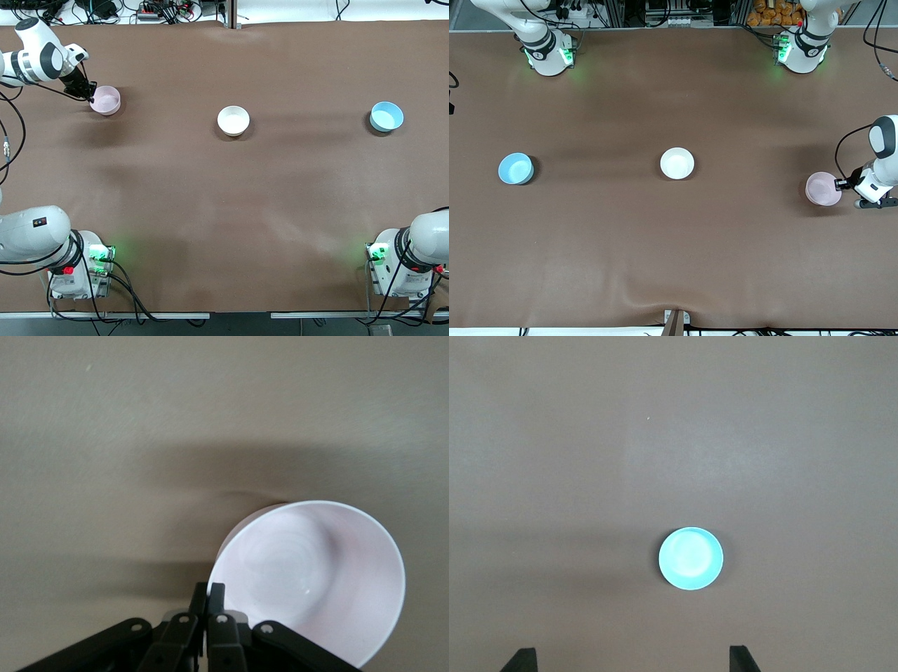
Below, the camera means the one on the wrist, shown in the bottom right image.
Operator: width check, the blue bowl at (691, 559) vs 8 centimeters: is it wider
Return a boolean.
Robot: True
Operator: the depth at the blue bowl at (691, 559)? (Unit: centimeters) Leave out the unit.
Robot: 64.3
